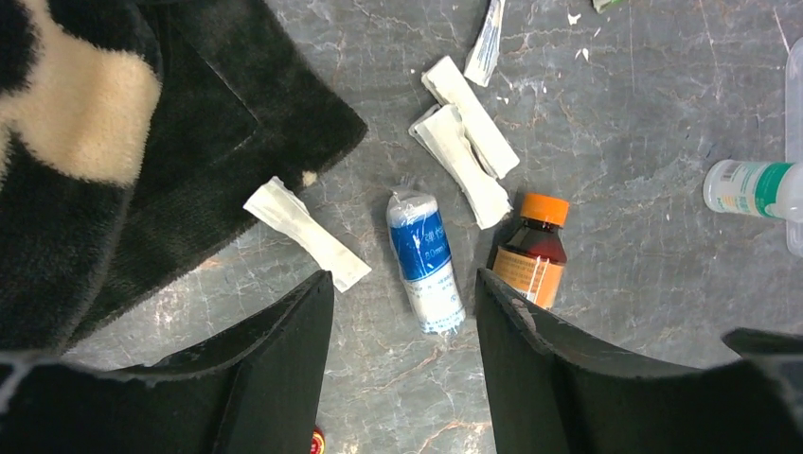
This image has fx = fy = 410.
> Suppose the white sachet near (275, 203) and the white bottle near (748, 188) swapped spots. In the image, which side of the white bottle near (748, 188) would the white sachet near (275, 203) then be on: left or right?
right
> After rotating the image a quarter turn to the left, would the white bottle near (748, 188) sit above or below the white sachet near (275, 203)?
above
